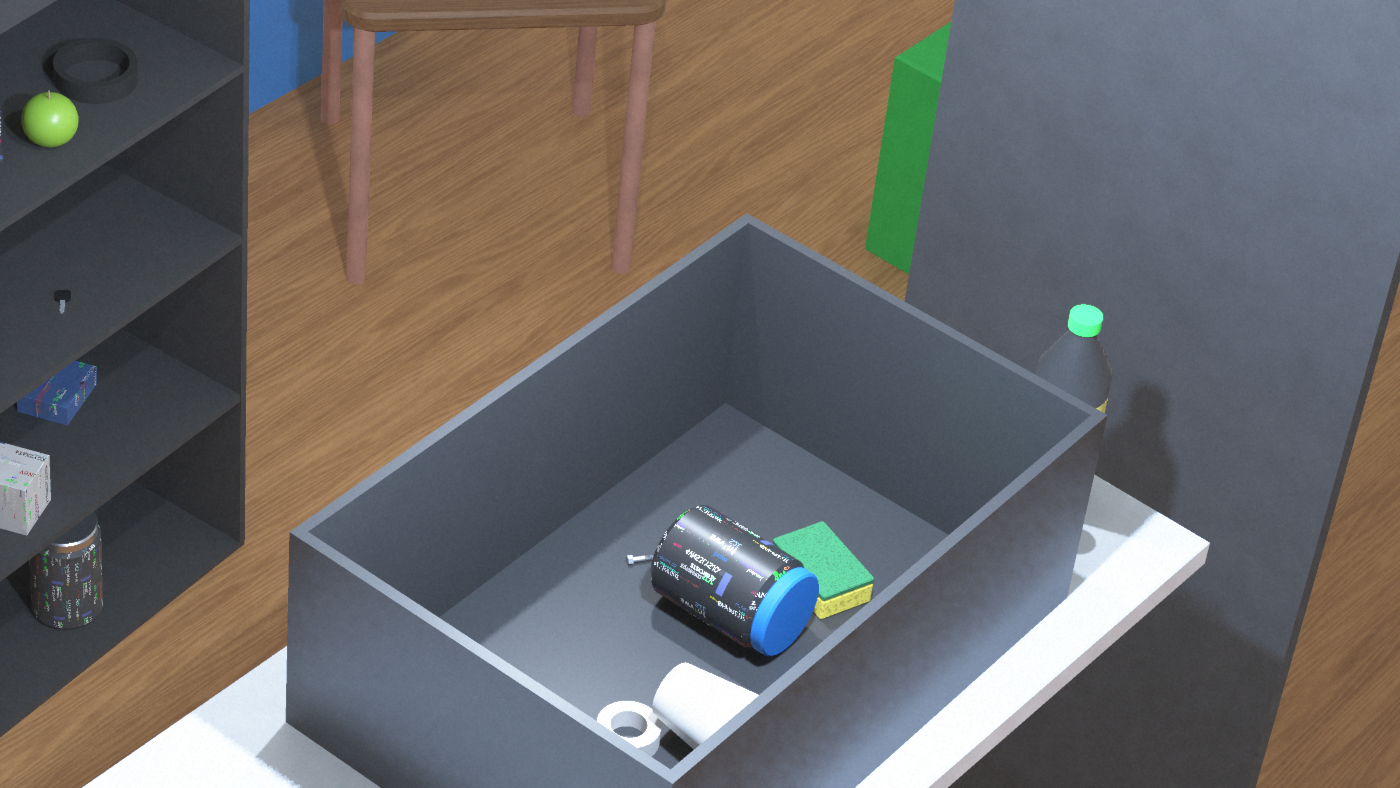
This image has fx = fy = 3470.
* **dist the surface at (x=1086, y=37) to the jar at pixel (x=734, y=580) (centimetres):** 70
* **the jar at pixel (x=734, y=580) distance from lens (centimetres):** 301
* **more distant: the surface at (x=1086, y=37) or the surface at (x=268, y=58):** surface at (x=268, y=58)
* **distance to the surface at (x=6, y=208) minus distance to the surface at (x=705, y=496) (centimetres):** 53
* **est. distance the sponge at pixel (x=829, y=568) to the surface at (x=469, y=519) (centimetres):** 33
* **lens-to-surface at (x=469, y=519) distance (centimetres):** 301
* **dist the surface at (x=268, y=58) to the surface at (x=705, y=496) (centimetres):** 212
* **lens-to-sponge at pixel (x=829, y=568) distance (centimetres):** 310
